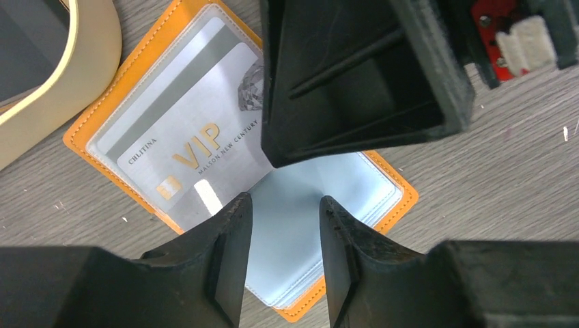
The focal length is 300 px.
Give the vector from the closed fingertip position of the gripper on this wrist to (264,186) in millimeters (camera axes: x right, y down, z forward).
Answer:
(-10, -7, 2)

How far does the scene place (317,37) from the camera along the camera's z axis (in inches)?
3.25

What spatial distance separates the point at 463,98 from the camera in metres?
0.061

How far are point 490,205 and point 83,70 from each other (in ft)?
0.703

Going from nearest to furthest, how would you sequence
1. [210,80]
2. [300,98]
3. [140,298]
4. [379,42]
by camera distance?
[140,298] < [379,42] < [300,98] < [210,80]

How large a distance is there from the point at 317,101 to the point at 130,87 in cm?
9.9

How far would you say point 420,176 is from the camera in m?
0.165

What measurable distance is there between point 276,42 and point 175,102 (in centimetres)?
7.1

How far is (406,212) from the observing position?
167 millimetres

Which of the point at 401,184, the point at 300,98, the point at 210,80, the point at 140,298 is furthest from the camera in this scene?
the point at 401,184

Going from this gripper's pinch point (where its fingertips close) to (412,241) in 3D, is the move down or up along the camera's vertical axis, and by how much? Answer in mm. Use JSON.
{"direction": "down", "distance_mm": 26}

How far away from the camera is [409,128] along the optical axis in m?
0.073

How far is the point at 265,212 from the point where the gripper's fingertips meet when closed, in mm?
13

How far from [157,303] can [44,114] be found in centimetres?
11.1

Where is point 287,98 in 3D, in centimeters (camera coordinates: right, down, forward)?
(-0.1, -2.3, 10.1)

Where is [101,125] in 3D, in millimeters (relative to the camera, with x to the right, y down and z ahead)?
(-93, -20, 145)

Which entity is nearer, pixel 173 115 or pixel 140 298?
pixel 140 298

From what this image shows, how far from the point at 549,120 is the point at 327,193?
13.4 cm

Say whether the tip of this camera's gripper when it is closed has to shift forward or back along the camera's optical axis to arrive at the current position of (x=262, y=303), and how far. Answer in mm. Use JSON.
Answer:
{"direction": "forward", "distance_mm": 20}

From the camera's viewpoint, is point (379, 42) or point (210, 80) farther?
point (210, 80)

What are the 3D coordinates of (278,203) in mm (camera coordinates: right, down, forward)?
(-5, 20, 154)

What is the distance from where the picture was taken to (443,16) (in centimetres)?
6.3

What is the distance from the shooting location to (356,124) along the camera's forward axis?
0.090m

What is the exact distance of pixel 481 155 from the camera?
6.52 inches

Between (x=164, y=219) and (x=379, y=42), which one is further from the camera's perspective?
(x=164, y=219)

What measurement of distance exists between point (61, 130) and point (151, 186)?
0.055 meters

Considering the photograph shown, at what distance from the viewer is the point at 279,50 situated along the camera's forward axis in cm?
9.2
